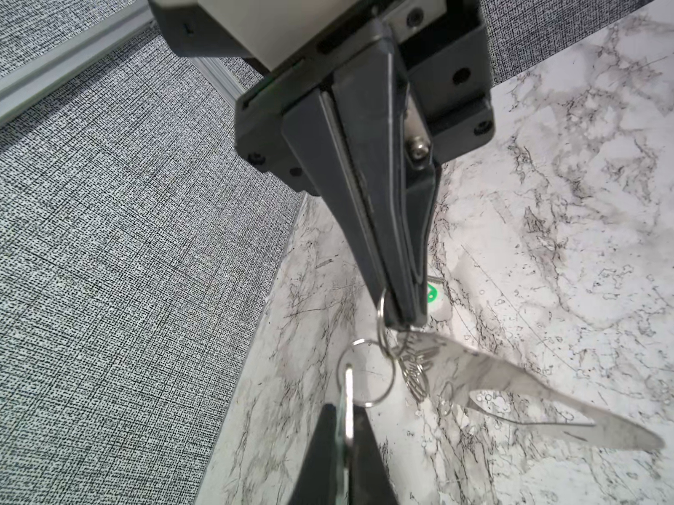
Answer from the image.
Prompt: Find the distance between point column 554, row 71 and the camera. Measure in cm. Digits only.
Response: 45.1

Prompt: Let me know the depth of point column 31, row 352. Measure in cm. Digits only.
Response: 36.6

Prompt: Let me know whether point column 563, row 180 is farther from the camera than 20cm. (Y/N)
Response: Y.

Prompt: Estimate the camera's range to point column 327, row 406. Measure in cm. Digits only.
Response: 9.0

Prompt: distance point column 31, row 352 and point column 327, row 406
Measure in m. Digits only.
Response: 0.485

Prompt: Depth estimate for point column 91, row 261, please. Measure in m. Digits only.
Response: 0.436

